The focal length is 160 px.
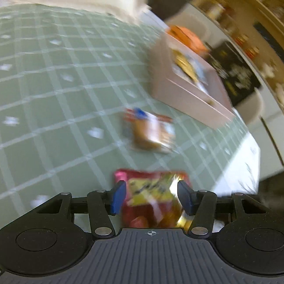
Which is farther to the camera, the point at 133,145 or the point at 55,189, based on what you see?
the point at 133,145

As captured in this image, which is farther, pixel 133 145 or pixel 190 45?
pixel 190 45

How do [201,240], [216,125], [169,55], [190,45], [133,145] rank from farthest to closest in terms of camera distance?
[190,45] → [216,125] → [169,55] → [133,145] → [201,240]

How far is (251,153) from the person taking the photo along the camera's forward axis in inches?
18.49

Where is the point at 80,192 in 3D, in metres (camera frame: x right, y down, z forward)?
(-0.065, 0.052, 0.158)

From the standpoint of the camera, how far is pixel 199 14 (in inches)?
41.66

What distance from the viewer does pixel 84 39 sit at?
0.275 meters

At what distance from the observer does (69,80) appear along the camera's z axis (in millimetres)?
213

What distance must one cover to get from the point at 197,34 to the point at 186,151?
49.22 inches

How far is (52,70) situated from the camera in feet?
0.667

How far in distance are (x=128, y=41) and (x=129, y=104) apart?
0.726 feet

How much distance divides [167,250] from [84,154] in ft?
0.501

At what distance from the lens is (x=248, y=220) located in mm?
57

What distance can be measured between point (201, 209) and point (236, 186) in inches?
12.85

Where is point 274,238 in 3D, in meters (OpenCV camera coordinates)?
(0.054, 0.040, 0.042)

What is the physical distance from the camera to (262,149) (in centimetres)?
105.1

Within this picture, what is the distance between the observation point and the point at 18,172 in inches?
5.10
